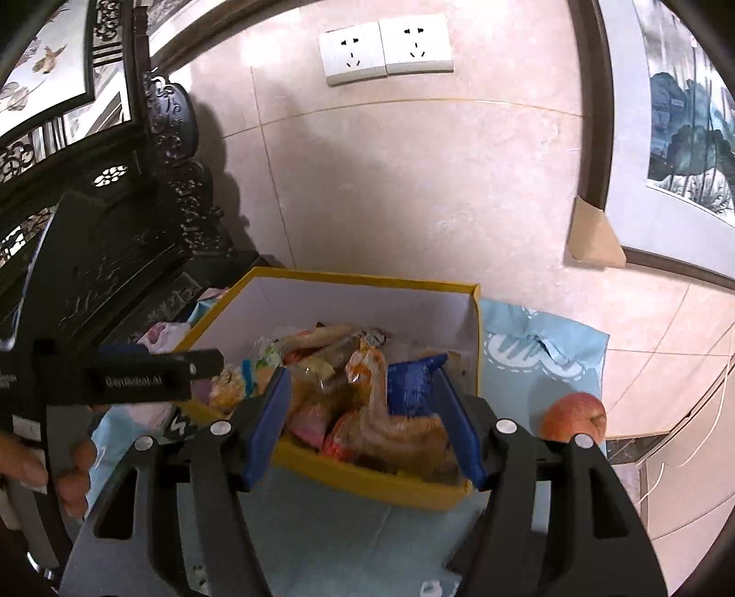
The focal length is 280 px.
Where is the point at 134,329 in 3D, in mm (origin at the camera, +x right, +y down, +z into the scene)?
(-402, 50, 369)

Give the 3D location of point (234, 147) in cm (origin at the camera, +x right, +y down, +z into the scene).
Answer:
(-23.3, -27.2, 40.6)

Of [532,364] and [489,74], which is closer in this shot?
[489,74]

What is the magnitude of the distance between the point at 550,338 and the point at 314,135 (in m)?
0.457

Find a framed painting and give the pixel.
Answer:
(689, 138)

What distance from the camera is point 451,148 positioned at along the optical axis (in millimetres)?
322

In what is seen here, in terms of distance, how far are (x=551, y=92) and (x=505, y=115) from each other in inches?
3.05

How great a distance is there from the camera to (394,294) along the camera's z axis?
35.0cm

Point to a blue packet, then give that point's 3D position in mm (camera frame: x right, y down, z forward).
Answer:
(414, 381), at (45, 75, 256)

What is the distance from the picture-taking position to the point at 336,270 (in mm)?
512

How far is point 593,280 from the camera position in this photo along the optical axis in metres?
0.353

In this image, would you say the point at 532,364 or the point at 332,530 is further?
the point at 532,364

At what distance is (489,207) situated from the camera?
35.5 centimetres

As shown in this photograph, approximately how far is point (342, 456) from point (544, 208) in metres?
0.394

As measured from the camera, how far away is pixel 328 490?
251 millimetres

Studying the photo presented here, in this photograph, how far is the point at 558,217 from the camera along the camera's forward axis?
32.3 centimetres

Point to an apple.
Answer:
(574,416)

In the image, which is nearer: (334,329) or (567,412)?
(567,412)

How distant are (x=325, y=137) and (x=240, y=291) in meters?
0.256

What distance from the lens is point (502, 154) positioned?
0.303 metres
